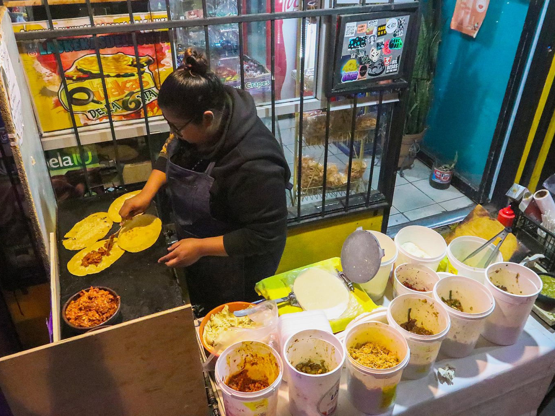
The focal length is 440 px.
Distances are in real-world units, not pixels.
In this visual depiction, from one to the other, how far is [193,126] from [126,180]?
0.80m

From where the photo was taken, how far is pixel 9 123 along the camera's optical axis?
1084 millimetres

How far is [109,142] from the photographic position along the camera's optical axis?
6.66 feet

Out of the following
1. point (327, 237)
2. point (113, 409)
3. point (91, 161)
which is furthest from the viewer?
point (327, 237)

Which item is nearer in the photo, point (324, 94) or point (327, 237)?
point (324, 94)

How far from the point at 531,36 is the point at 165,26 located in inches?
97.5

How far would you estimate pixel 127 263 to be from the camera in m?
1.50

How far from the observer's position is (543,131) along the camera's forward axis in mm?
3088

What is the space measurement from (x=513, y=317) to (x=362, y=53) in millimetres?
1302

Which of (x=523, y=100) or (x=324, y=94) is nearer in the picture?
(x=324, y=94)

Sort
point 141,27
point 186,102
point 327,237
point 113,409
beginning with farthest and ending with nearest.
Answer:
point 327,237 → point 141,27 → point 186,102 → point 113,409

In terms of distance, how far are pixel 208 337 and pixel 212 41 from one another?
4.33 ft

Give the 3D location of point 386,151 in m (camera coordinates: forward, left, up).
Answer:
(2.43, -0.61, 0.32)

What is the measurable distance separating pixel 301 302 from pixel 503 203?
8.39 ft

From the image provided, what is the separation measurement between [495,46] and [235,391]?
10.6 ft

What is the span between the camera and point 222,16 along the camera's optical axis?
1783 mm

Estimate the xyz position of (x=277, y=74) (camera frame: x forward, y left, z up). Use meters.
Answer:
(2.21, 0.00, 0.67)

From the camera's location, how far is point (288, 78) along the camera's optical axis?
2.24 m

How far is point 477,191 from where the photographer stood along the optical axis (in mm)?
3635

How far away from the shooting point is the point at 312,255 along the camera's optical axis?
8.49 feet

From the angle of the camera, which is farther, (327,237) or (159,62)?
(327,237)

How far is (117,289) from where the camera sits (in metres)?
1.39

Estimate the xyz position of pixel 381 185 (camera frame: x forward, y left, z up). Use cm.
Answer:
(255, -61, 13)
